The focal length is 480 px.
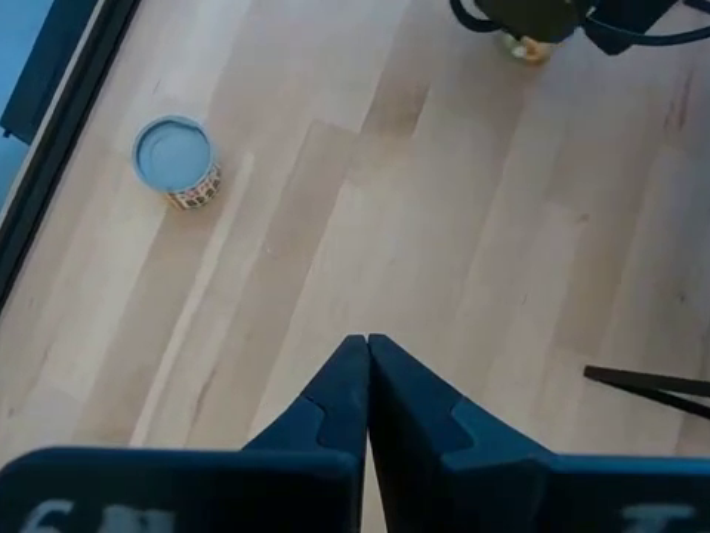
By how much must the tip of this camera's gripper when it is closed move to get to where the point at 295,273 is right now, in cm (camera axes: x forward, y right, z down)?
(32.6, -5.7, -1.4)

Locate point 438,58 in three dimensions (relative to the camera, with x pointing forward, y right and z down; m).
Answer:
(0.482, 0.082, -0.206)

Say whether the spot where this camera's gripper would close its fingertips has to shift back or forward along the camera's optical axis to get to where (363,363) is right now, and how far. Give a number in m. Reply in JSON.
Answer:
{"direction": "back", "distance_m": 0.022}

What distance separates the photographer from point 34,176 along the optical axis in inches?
15.72

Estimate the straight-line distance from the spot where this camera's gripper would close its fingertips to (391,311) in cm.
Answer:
33.6

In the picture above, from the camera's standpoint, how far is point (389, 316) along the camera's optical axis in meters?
0.443

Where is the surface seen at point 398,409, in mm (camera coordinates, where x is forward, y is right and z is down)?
(77, 7, 23)

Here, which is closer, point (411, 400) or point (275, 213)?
point (411, 400)

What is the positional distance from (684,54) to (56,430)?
70.8 cm

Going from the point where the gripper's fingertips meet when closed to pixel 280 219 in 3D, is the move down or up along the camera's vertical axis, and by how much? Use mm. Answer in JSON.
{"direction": "up", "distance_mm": 63}

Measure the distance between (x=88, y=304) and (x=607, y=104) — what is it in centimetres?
53.6

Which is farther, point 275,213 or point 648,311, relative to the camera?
point 648,311

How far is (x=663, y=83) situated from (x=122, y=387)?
1.984ft

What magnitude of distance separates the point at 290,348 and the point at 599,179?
34.3 centimetres

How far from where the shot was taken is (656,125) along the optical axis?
505mm

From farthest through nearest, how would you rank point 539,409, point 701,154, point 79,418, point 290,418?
point 701,154
point 539,409
point 79,418
point 290,418

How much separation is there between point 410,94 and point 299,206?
157 mm

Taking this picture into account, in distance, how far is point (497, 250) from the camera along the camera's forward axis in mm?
465

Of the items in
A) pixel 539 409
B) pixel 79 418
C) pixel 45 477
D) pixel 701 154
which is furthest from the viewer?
pixel 701 154

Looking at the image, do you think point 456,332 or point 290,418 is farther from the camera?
point 456,332

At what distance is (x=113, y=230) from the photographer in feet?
1.368

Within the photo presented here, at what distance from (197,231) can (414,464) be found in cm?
39.4

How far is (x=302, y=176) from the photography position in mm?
448

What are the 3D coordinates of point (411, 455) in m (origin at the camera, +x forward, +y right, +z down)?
(0.070, 0.008, 0.028)

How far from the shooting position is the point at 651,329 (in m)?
0.477

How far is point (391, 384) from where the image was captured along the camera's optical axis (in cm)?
8.1

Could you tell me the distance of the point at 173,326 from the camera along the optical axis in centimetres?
41.5
